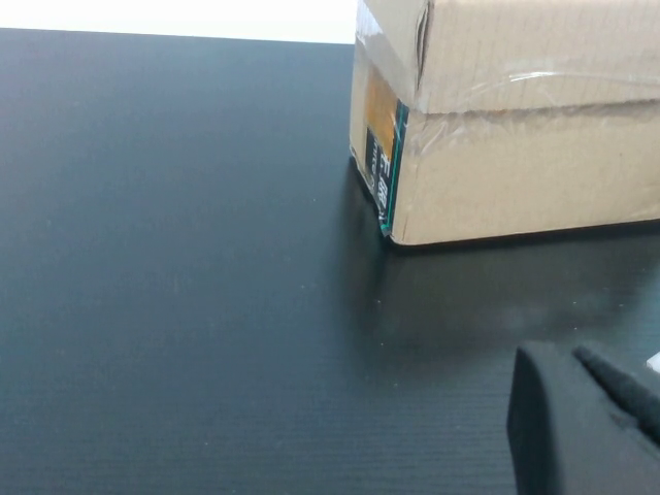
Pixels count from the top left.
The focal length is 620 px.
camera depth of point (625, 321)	313 millimetres
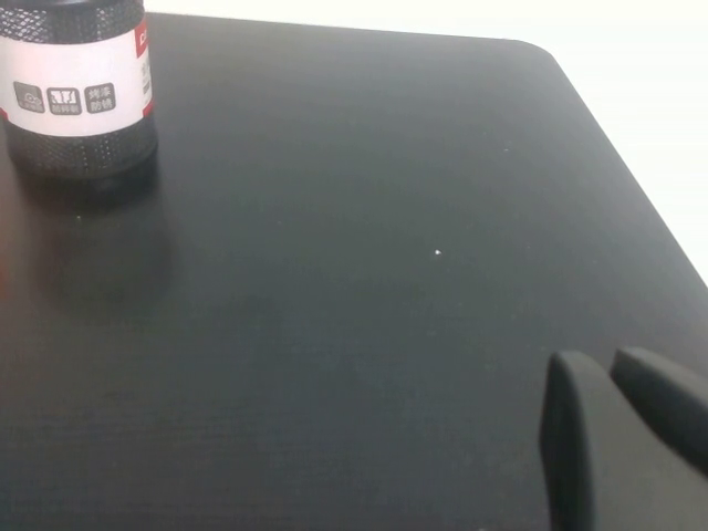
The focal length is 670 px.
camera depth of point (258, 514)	237 millimetres
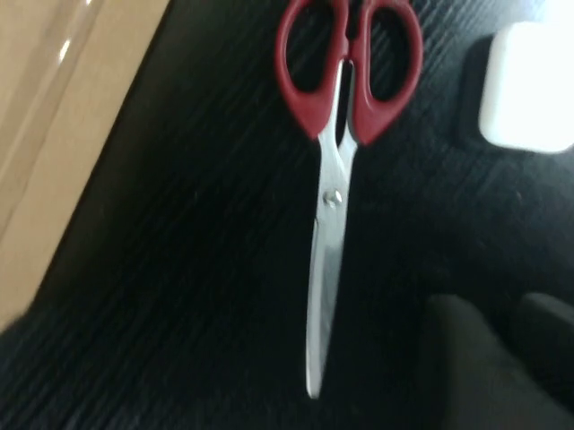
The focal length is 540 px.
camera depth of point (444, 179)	241 millimetres
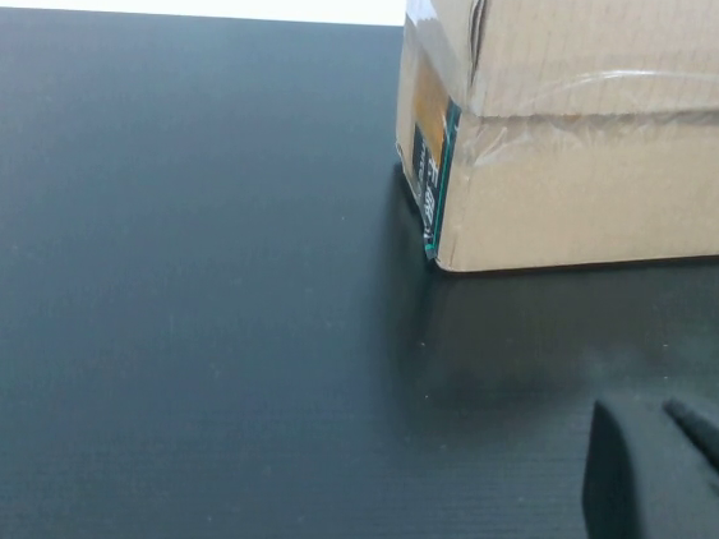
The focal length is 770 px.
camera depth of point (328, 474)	265 millimetres
